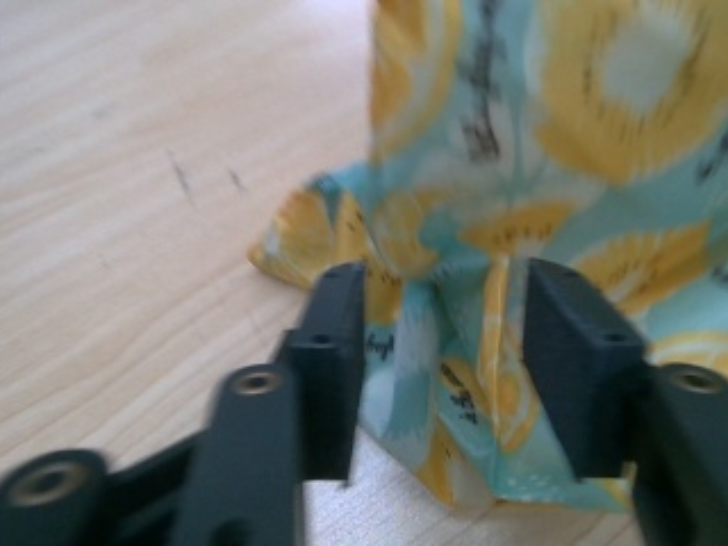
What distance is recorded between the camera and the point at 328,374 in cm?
7.4

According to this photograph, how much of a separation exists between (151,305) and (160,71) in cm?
14.6

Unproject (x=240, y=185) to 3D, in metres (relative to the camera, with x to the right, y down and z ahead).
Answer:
(-0.053, -0.037, 0.214)

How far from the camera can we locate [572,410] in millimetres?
73

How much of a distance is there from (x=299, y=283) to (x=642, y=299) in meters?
0.115

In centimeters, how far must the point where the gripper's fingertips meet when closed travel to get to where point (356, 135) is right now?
12.5

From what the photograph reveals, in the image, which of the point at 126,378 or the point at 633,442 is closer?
the point at 633,442

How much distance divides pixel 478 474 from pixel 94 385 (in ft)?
0.440

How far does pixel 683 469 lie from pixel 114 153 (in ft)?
0.837

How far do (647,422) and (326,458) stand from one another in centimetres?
4.6

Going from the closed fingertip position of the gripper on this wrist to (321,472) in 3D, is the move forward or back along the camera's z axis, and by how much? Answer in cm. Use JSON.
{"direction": "back", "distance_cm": 3.4}

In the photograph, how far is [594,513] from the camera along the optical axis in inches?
5.08

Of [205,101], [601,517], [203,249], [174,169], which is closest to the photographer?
[601,517]

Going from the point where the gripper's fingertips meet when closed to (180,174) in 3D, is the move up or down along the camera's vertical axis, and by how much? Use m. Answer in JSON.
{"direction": "up", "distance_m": 0.051}

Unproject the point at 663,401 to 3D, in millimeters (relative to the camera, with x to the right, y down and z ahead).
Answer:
(37, 16, 58)

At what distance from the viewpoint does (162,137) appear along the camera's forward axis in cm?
24.0

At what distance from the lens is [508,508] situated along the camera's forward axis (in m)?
0.133

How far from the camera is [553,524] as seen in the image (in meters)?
0.129

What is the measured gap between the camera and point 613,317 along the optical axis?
2.81 inches

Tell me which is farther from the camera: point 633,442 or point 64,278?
point 64,278

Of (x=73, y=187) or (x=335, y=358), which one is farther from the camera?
(x=73, y=187)

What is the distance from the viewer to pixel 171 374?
173 millimetres

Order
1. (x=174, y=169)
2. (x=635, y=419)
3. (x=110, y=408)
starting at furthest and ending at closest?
(x=174, y=169) > (x=110, y=408) > (x=635, y=419)

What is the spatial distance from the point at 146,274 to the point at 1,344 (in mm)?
59

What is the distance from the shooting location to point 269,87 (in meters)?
0.244

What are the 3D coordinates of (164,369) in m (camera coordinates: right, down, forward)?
(-0.069, 0.034, 0.175)

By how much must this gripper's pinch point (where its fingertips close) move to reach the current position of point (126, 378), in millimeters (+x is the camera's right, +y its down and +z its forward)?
(-100, 30, 65)
